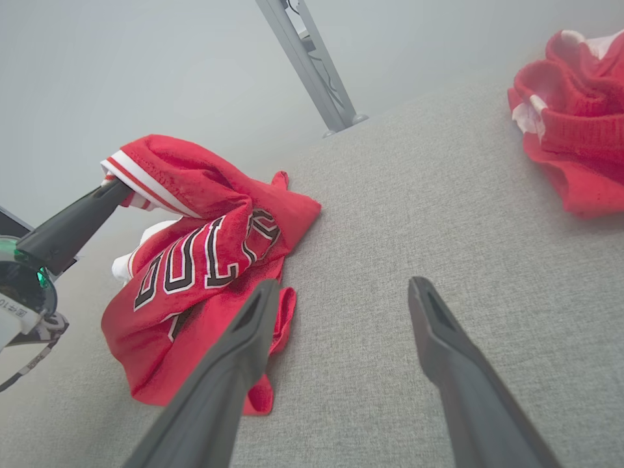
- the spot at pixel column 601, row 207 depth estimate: 5 inches
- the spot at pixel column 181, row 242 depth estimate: 10 inches
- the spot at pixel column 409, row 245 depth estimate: 8 inches
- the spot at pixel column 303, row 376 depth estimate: 8 inches
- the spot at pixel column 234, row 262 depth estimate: 9 inches
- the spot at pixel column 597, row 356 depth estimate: 5 inches
